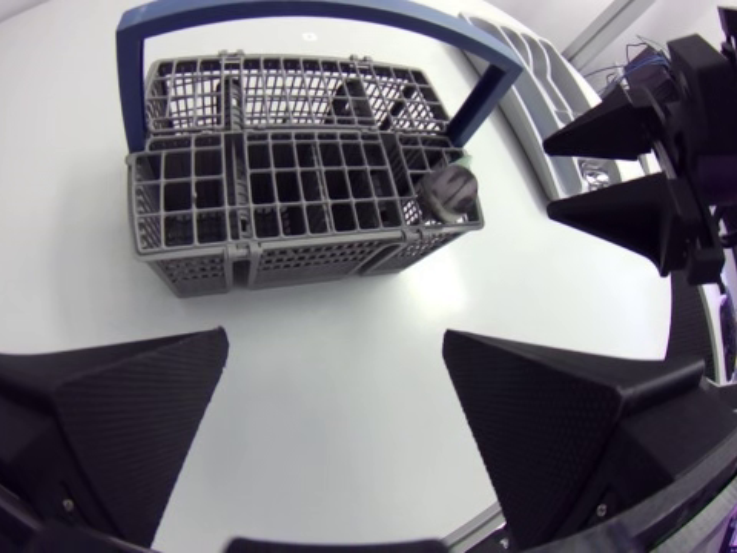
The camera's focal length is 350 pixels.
Any idea how far the surface at <123, 158> is from the surface at <469, 464>? 45.8 cm
Could you estimate how far the surface at <94, 126> is from the camera? 25.2 cm
What distance is the surface at <541, 212> from the camera at? 44.0 cm
What's the length of the vector from the surface at <350, 473> to the surface at <94, 126>? 42.2 cm
The surface at <453, 466> or the surface at <598, 206>, which one's closer? the surface at <598, 206>
Check: the surface at <123, 158> nearer than 10 cm to camera? (Y/N) N
Tell me the distance from the viewpoint to the surface at <469, 464>. 30.9 cm
